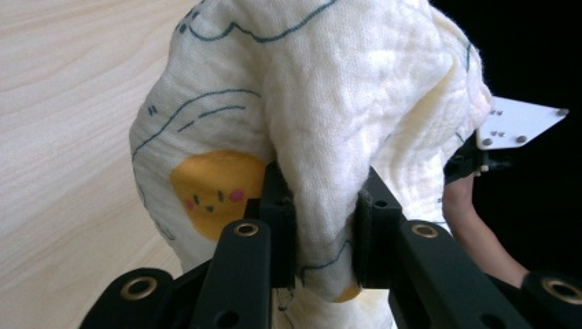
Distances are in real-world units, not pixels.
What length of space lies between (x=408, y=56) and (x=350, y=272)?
6.3 centimetres

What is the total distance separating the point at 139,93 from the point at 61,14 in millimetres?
83

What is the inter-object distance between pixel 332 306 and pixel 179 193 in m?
0.06

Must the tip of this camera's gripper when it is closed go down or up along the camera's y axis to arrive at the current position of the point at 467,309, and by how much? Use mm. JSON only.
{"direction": "down", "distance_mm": 17}

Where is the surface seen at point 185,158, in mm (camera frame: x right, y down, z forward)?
(-32, -2, 93)

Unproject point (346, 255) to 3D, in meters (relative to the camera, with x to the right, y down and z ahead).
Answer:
(0.016, 0.025, 0.082)

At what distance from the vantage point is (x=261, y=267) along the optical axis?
2.31 inches

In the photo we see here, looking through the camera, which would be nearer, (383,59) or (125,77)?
(383,59)

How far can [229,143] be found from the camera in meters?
0.09

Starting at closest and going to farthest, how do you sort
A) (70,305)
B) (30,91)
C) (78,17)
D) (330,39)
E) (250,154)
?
(330,39)
(250,154)
(70,305)
(30,91)
(78,17)

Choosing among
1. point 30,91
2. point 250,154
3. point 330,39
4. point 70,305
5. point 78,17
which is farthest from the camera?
point 78,17

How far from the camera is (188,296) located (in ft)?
0.21

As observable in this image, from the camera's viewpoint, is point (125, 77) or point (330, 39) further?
point (125, 77)

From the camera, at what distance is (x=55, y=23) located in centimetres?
23.0

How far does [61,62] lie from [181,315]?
0.812 feet

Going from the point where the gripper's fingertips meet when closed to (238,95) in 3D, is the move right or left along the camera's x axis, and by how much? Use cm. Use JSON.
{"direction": "left", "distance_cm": 2.6}

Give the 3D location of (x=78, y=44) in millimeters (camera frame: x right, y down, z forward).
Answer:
(-169, -96, 236)

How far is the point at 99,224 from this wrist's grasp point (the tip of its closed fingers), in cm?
17.1

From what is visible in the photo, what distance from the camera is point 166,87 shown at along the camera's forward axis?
8.7cm

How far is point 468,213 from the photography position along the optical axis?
375mm

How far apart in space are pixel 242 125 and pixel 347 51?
0.123 ft

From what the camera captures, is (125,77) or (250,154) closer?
(250,154)

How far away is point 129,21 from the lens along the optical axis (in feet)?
0.89

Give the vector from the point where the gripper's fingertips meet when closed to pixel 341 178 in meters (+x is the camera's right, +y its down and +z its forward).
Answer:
(0.003, -0.003, -0.034)

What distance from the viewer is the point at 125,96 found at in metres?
0.24

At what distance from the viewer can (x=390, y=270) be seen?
0.257 ft
